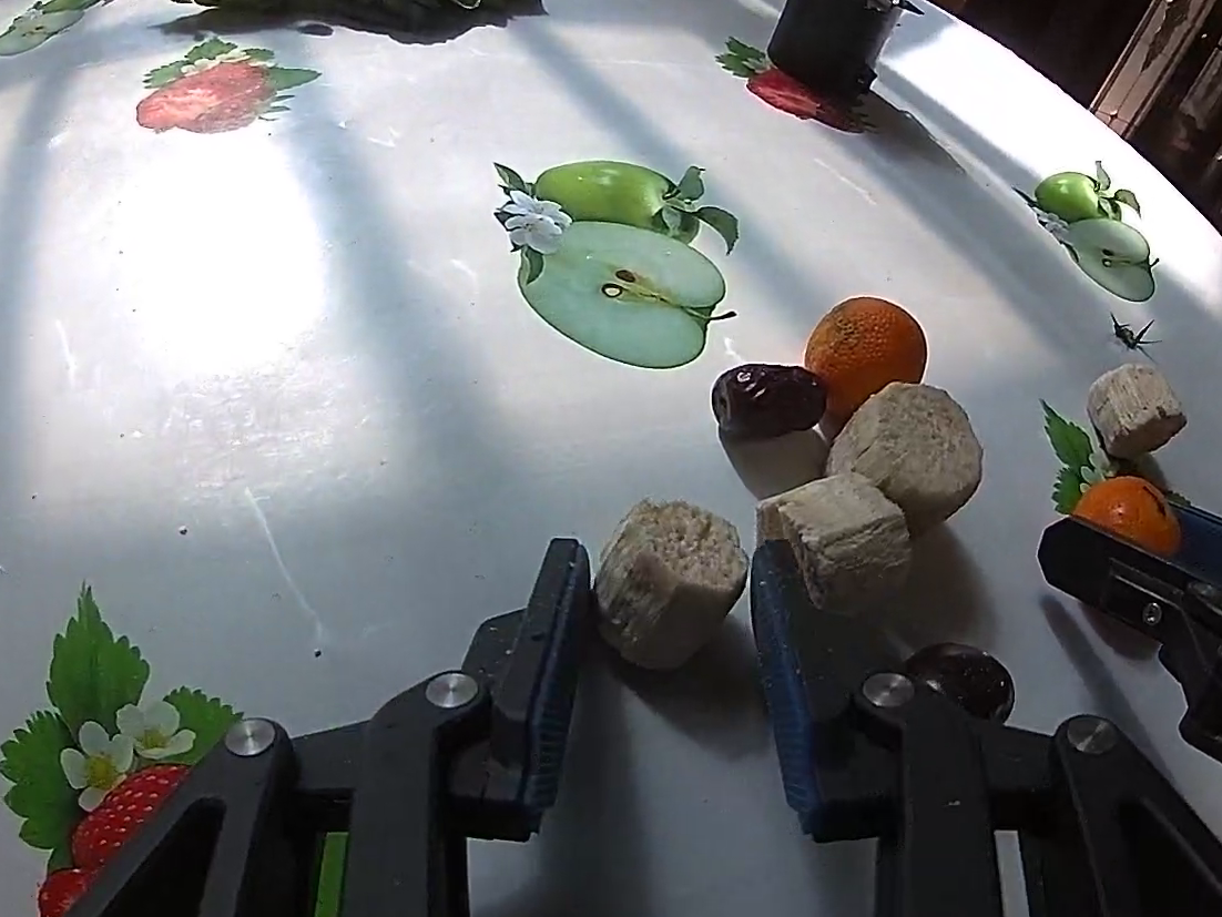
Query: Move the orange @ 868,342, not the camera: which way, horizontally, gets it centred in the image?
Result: Left
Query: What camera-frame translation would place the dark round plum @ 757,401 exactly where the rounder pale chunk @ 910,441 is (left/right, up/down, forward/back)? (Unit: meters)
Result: 0.031 metres to the right, 0.008 metres down, 0.015 metres back
